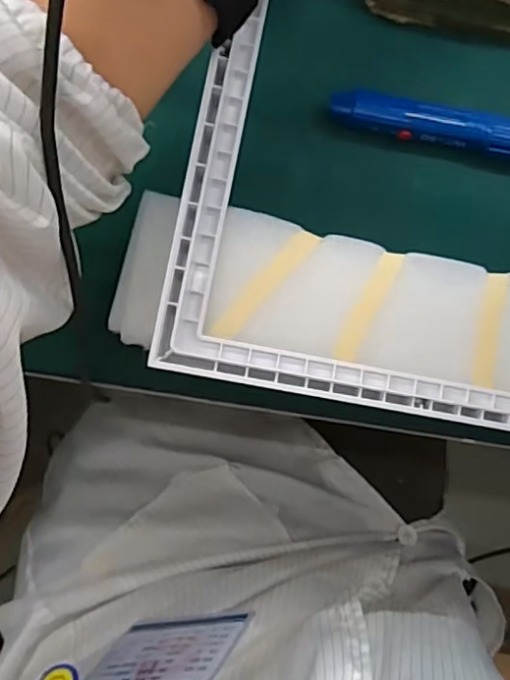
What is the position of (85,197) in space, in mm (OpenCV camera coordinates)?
(-71, -61, 265)

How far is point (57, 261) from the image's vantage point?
26.8 cm

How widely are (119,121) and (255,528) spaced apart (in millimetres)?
355

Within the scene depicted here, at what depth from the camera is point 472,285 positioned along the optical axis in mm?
315

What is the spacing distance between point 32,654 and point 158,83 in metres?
0.41

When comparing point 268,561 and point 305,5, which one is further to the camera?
point 268,561

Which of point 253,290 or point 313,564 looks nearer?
point 253,290

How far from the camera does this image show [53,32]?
223 millimetres

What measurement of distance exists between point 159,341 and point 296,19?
8.55 inches

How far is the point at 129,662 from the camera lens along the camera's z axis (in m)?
0.35

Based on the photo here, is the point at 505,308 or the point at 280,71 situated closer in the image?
the point at 505,308

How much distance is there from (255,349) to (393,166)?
15.2 centimetres

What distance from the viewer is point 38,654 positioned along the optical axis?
459 millimetres

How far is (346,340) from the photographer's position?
31.6cm

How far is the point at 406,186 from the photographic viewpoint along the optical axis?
36.3 cm

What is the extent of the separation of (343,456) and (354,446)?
1.4 cm

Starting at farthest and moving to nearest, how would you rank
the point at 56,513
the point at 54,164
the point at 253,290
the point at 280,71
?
the point at 56,513 > the point at 280,71 > the point at 253,290 > the point at 54,164

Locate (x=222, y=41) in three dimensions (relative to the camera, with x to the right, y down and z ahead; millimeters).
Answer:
(-14, -146, 292)

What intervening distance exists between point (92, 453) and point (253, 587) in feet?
0.62

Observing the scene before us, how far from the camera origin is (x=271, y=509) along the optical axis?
1.656 feet

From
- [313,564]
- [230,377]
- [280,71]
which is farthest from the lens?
[313,564]

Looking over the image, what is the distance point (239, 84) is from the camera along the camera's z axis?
31.7cm

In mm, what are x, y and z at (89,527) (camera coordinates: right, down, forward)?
(-130, 154, 502)
